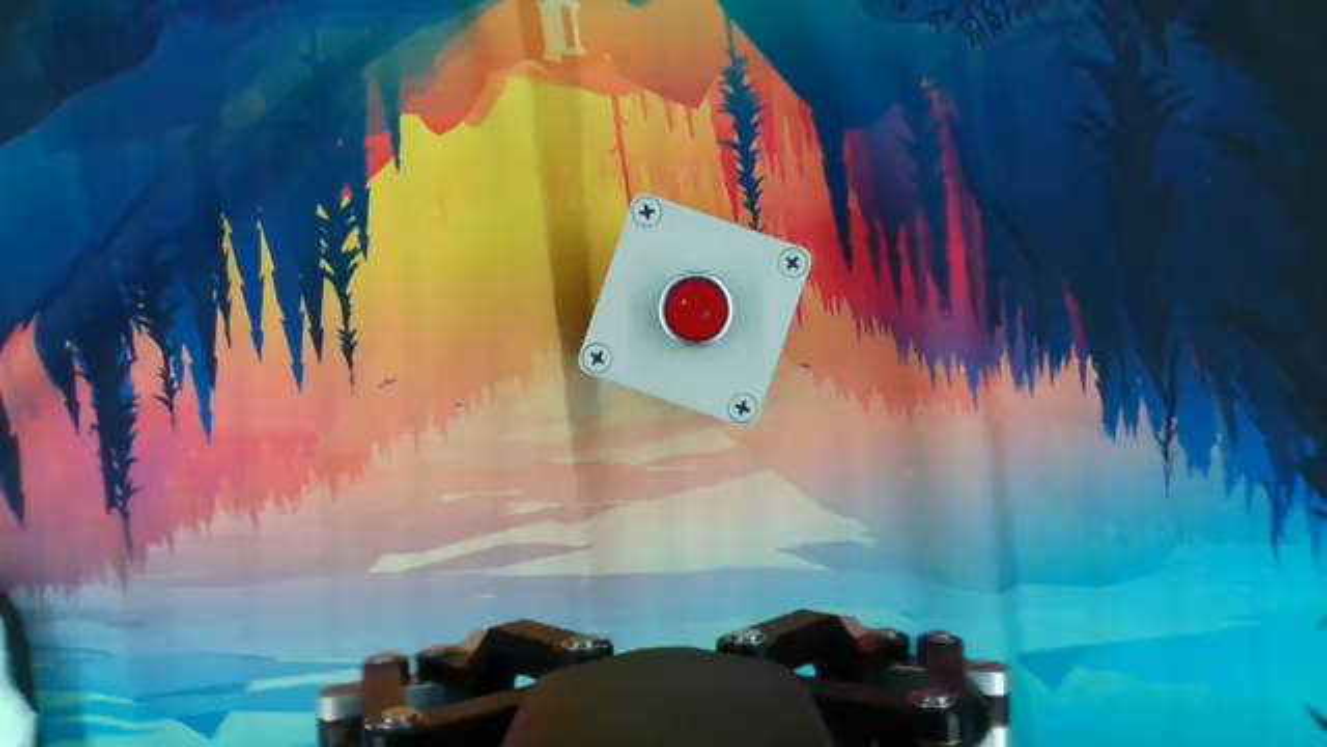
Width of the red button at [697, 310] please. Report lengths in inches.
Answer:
Roughly 1.0in.
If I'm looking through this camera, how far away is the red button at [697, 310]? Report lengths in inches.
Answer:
Looks like 13.7in.
